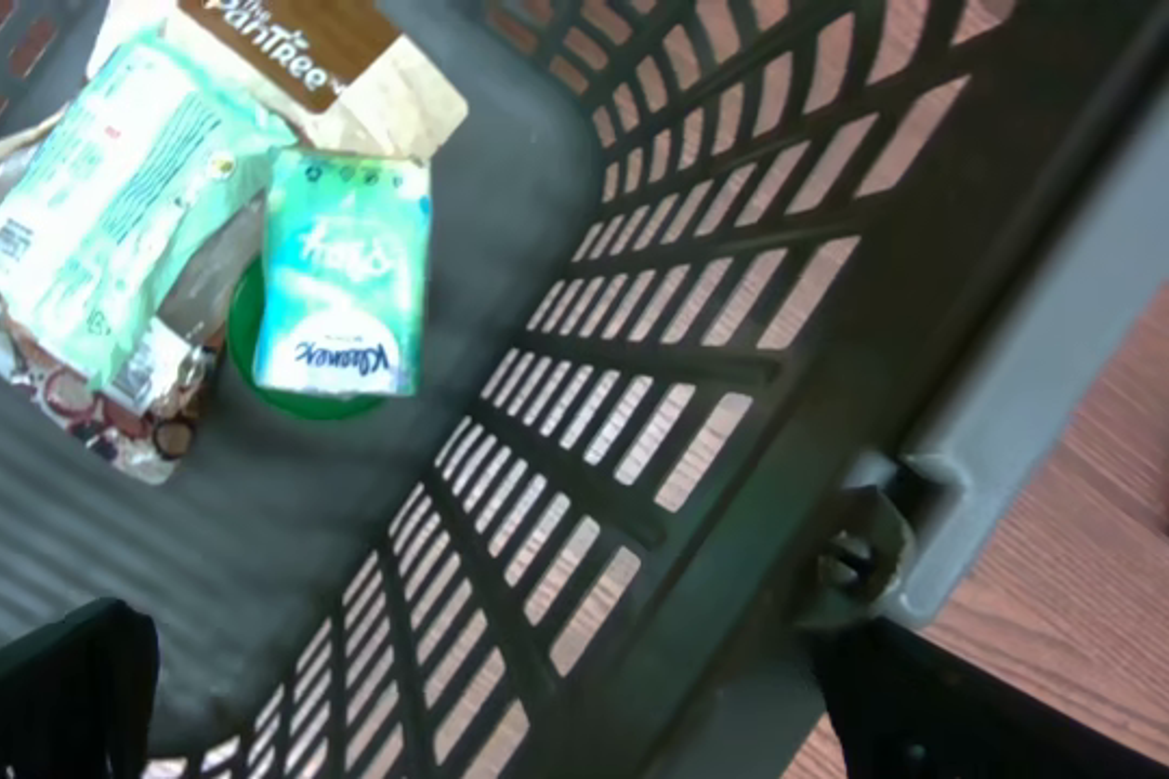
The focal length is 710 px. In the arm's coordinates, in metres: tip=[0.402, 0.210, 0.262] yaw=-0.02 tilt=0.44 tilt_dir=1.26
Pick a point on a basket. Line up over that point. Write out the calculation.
Basket: at (719, 325)
Where the gripper would land: (410, 444)
Gap right in the picture ≈ 0.064 m
Gap up in the picture ≈ 0.046 m
Picture right, in the arm's axes = (cos(yaw), sin(yaw)) = (cos(-0.02), sin(-0.02)) = (1.000, -0.020)
Picture up, in the arm's axes = (-sin(yaw), cos(yaw)) = (0.020, 1.000)
Move = gap right * picture right + gap up * picture up = 0.064 * (1.000, -0.020) + 0.046 * (0.020, 1.000) = (0.065, 0.045) m
Goal = tip + move = (0.402, 0.210) + (0.065, 0.045) = (0.467, 0.255) m
Distance to move = sqrt(0.065^2 + 0.045^2) = 0.079 m
Lined up already (within 0.02 m)? 0.079 >= 0.02, so no
